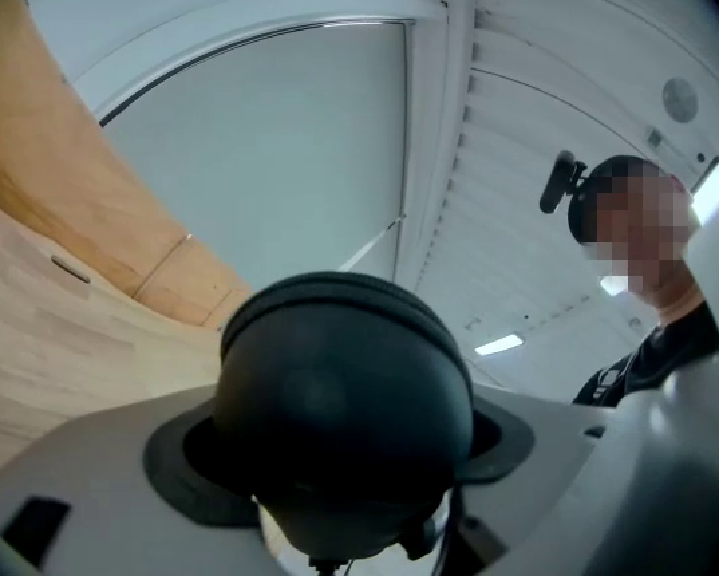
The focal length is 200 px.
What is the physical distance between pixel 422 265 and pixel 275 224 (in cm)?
259.6

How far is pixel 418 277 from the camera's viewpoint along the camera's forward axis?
348.8 centimetres

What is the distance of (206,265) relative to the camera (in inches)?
23.72

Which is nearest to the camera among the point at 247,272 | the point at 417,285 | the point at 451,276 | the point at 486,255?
the point at 247,272

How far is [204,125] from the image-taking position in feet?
1.451

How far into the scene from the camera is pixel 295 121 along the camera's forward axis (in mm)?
691

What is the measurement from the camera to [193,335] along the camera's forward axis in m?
0.589

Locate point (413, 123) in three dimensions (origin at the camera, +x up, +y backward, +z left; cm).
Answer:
(122.8, -124.5, -42.1)

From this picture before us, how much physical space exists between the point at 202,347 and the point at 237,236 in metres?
0.536

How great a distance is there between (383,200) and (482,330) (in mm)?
2873

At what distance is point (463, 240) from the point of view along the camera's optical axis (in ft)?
7.366

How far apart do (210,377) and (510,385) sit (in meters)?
4.834

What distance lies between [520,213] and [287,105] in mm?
1944

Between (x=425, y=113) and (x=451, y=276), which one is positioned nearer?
(x=425, y=113)

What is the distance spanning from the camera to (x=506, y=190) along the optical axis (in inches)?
56.76

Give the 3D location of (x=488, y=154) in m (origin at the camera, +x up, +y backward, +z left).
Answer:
(1.072, -1.322, -1.066)

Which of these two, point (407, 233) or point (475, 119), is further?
point (407, 233)

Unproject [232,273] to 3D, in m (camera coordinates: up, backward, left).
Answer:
(0.053, -0.719, 0.507)

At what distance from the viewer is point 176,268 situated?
0.504 meters

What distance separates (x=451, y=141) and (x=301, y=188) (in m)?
1.273

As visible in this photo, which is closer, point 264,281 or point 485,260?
point 264,281

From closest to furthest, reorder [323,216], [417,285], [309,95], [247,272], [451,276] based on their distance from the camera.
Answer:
[309,95] → [247,272] → [323,216] → [451,276] → [417,285]

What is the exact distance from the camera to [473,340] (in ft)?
12.122
